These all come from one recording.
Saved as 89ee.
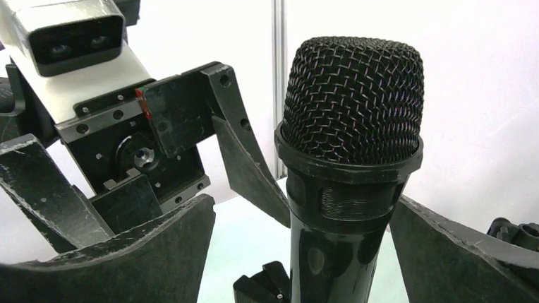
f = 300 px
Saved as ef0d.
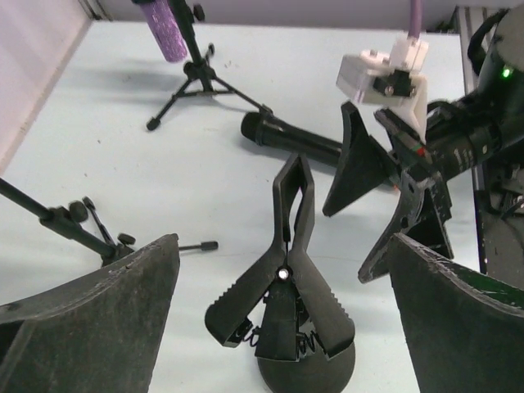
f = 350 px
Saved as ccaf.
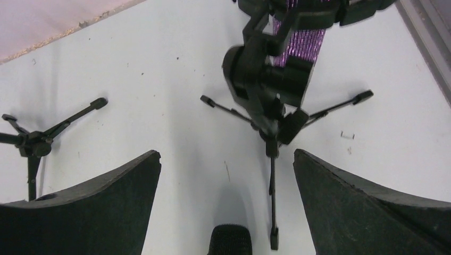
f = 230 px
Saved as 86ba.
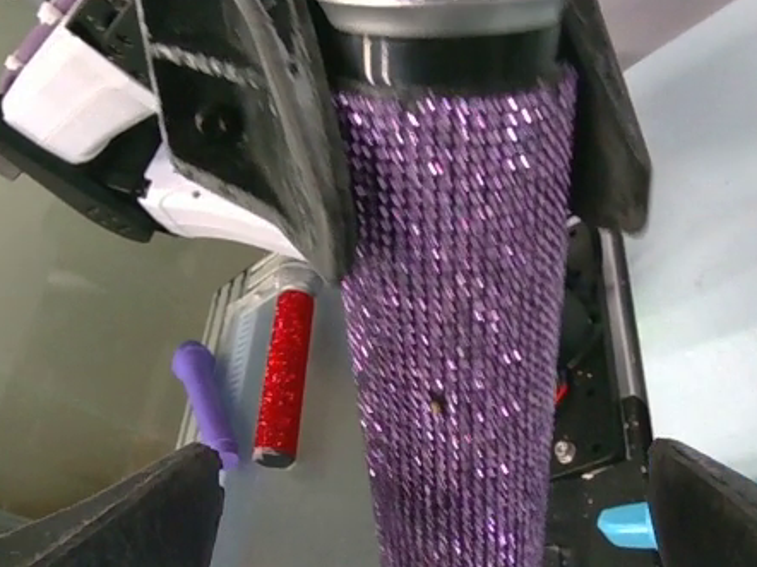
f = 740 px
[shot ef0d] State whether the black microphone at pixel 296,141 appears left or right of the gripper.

right

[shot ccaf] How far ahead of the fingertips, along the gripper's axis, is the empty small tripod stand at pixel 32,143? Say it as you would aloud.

eleven centimetres

